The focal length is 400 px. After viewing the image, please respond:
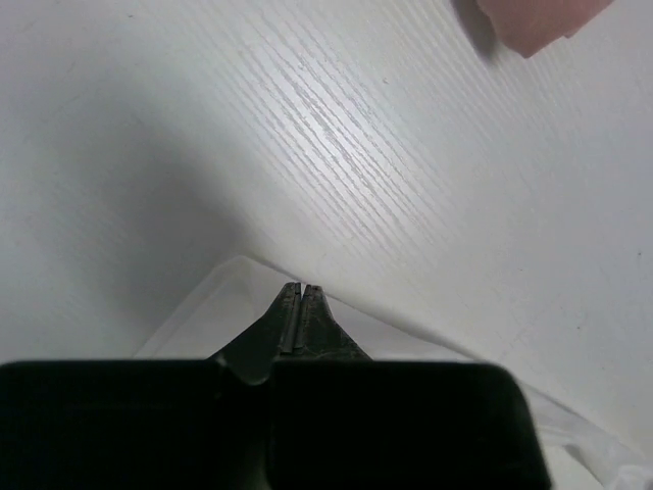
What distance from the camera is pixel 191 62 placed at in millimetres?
183

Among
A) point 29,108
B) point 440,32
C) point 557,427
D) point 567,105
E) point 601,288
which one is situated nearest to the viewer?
point 29,108

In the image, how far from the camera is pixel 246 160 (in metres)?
0.199

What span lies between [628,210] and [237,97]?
246 mm

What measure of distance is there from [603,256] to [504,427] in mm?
280

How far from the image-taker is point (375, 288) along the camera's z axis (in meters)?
0.231

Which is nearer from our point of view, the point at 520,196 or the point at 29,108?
the point at 29,108

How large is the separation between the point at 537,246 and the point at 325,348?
8.15 inches

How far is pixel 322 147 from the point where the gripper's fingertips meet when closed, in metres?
0.088

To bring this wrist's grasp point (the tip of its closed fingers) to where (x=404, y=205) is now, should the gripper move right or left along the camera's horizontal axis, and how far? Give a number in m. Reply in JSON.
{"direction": "right", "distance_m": 0.053}

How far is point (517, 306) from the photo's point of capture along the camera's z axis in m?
0.253

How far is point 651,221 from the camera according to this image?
254mm

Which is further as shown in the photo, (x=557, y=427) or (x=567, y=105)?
(x=557, y=427)

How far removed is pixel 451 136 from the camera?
0.215 metres

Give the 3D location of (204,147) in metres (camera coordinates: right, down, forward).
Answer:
(-0.056, -0.049, 0.194)

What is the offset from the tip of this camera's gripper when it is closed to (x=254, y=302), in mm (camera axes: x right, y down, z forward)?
(-30, 13, 71)

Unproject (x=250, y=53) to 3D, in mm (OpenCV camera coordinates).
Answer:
(-32, -92, 187)

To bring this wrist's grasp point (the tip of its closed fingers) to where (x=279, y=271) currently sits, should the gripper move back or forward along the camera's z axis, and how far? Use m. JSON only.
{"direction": "forward", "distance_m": 0.069}

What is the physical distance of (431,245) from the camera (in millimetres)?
230

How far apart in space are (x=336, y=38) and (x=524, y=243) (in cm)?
16.0

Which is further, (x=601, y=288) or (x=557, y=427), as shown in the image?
(x=557, y=427)

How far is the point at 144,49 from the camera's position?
7.03 inches

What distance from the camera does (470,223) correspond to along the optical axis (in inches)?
9.10

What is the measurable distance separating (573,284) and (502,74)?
0.141 m

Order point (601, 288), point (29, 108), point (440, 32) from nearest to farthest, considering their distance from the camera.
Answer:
1. point (29, 108)
2. point (440, 32)
3. point (601, 288)

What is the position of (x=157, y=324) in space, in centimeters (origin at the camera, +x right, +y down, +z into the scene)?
(-8.6, 4.0, 21.3)

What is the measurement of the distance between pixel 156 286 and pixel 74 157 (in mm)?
72
